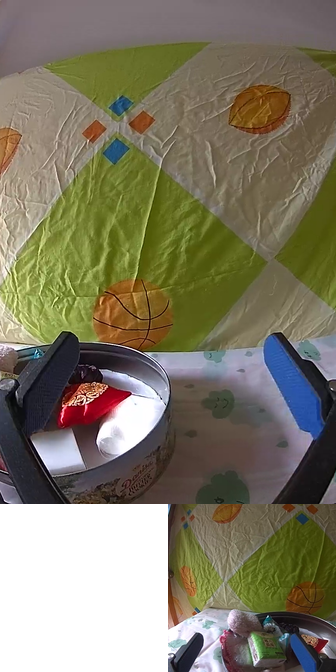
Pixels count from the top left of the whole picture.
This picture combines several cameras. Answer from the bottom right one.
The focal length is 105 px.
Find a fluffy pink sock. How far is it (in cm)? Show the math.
Position in the image: (242, 622)
Opposite edges: (227, 619), (263, 630)
Size in the image = sqrt((263 - 227)**2 + (630 - 619)**2) = 38 px
Actual size ~ 7.5 cm
Depth = focal length * actual size / size in the image = 105 * 7.5 / 38 = 20.7 cm
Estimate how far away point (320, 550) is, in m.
0.249
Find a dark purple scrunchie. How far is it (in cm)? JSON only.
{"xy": [289, 627], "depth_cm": 24.6}
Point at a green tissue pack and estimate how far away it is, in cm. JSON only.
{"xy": [265, 649], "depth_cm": 14.6}
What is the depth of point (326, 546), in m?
0.235
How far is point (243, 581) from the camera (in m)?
0.390
